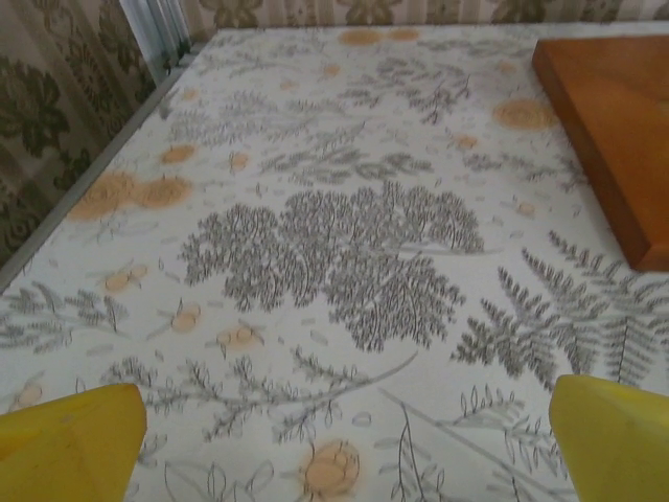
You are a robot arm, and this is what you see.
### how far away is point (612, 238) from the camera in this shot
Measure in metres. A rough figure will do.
Around 0.20m

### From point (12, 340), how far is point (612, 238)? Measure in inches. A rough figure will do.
Around 11in

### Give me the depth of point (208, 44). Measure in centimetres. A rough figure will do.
Around 39cm

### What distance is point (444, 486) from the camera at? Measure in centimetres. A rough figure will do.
Around 14cm

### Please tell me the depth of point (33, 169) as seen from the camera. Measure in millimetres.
Around 304mm

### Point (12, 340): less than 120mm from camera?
Nope

